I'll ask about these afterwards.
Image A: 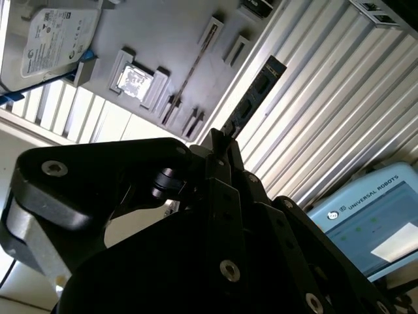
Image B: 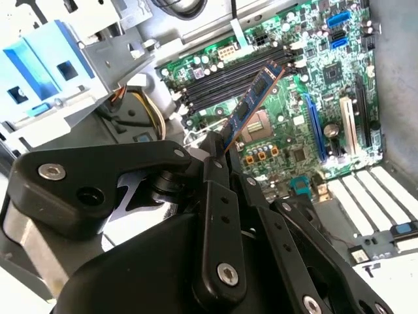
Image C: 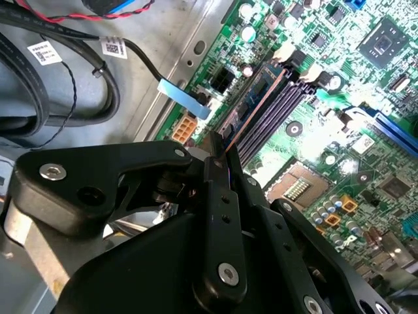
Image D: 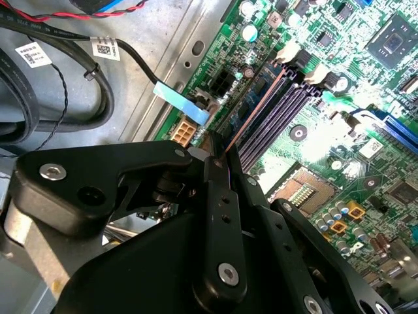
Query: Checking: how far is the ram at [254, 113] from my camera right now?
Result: 0.142 meters.
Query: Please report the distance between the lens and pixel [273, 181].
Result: 0.196 meters.
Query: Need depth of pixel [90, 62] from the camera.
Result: 0.154 meters.
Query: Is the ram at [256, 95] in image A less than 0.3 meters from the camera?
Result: Yes.
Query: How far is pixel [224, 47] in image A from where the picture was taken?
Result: 0.310 meters.
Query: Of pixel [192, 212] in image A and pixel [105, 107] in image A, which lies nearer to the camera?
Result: Pixel [192, 212] in image A.
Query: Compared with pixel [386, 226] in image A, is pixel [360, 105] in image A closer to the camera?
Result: Yes.
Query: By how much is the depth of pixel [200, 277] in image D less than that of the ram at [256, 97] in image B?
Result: 0.073 meters.
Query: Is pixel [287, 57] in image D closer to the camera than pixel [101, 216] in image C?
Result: No.
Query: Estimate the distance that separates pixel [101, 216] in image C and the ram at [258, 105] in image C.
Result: 0.108 meters.
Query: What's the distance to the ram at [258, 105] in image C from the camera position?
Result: 0.147 meters.
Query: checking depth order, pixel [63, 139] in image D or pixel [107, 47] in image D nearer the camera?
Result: Pixel [107, 47] in image D.
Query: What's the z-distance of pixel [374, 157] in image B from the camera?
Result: 0.372 meters.
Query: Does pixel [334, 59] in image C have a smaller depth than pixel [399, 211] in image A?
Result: Yes.
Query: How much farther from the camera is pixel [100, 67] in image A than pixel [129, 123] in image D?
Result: 0.136 meters.
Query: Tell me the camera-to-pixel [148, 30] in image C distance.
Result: 0.169 meters.
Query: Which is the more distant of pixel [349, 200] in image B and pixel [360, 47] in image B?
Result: Pixel [349, 200] in image B.
